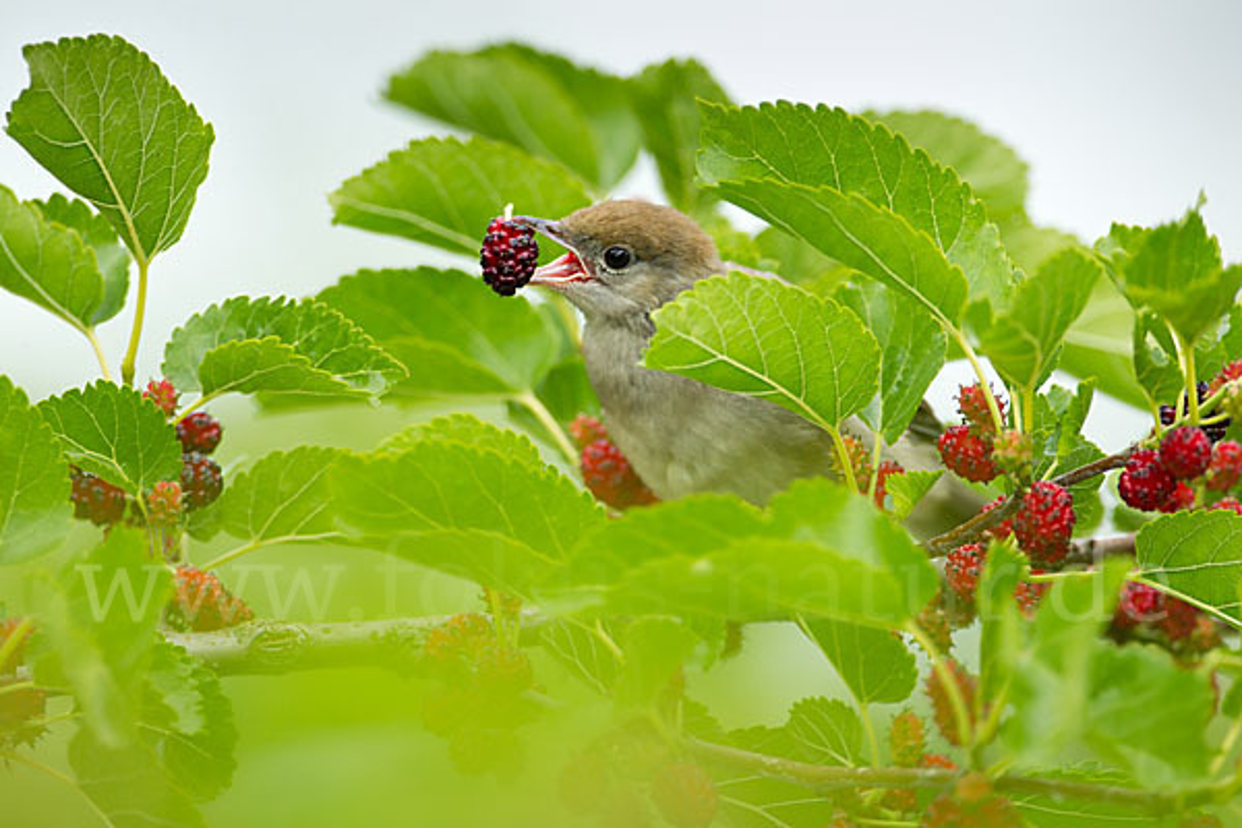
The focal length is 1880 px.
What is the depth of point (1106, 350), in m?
0.282
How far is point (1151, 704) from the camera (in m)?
0.197
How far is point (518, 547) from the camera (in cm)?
20.8
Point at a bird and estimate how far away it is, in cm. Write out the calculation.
Position in the image: (667, 402)
Endpoints: (572, 216), (766, 501)
Apparent span = √((766 - 572)² + (501 - 216)²) = 345 px
Physical span ≈ 6.2 cm
Distance = focal length · physical span / apparent span = 1880 · 6.2 / 345 = 33.8 cm
